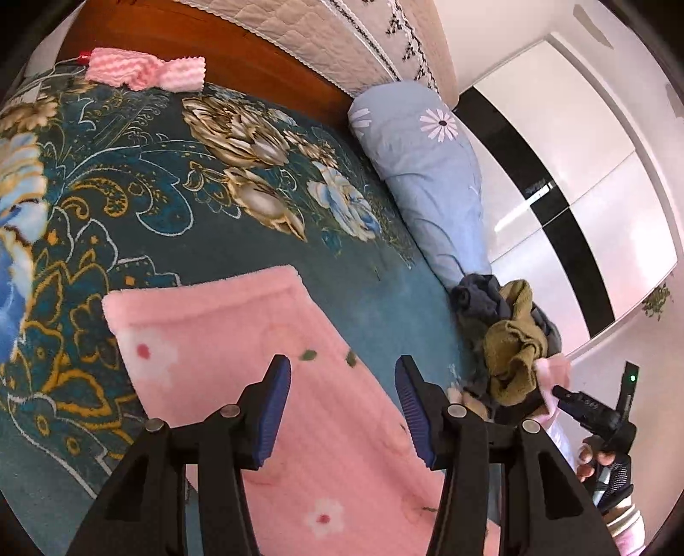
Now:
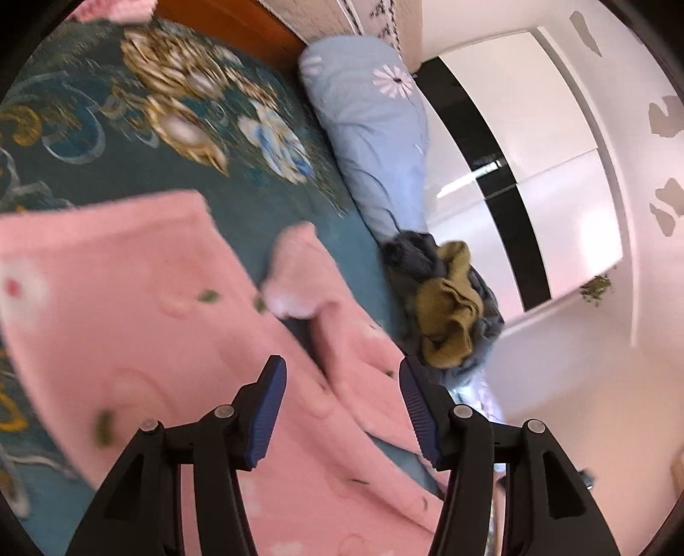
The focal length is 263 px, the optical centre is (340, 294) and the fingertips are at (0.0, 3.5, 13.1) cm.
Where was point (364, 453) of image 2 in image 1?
[435, 484]
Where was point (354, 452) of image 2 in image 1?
[428, 484]
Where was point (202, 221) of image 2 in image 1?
[298, 291]
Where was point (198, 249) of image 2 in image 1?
[298, 316]
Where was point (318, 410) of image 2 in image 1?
[400, 448]
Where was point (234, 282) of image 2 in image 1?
[329, 342]
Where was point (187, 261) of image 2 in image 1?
[289, 326]
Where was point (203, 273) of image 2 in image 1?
[303, 335]
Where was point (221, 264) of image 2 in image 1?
[317, 328]
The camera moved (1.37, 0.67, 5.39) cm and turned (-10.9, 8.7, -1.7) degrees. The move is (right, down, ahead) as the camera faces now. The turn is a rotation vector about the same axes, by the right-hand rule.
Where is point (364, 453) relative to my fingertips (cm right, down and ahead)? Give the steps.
Same point in image 1: (435, 484)
Lens distortion: too large to triangulate
Estimated depth ≈ 17.6 cm
Right of the camera ≈ 1.8 cm
Down from the camera ≈ 12.3 cm
From the fingertips = (right, down, depth) − fingertips = (1.8, 12.3, 17.6) − (0.0, 3.5, 13.1) = (1.8, 8.8, 4.5) cm
Would the fingertips close on that exact spot? no
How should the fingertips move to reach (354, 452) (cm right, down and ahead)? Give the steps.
Same point in image 1: (428, 484)
Lens distortion: too large to triangulate
Estimated depth ≈ 17.2 cm
Right of the camera ≈ 1.0 cm
Down from the camera ≈ 11.9 cm
From the fingertips = (right, down, depth) − fingertips = (1.0, 11.9, 17.2) − (0.0, 3.5, 13.1) = (1.0, 8.4, 4.1) cm
Would the fingertips close on that exact spot? no
